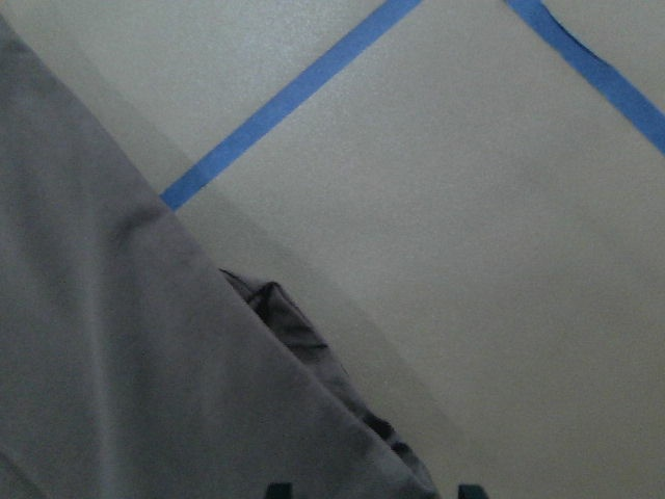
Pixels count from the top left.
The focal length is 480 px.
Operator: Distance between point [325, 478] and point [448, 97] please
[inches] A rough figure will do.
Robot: 6 inches
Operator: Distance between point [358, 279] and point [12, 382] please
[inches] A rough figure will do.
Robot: 6 inches
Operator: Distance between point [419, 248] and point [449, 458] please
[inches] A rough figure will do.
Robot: 3 inches
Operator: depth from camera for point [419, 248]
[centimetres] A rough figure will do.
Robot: 18 centimetres
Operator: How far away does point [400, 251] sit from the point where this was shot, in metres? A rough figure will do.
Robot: 0.18 metres
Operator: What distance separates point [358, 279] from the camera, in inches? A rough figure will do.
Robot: 7 inches
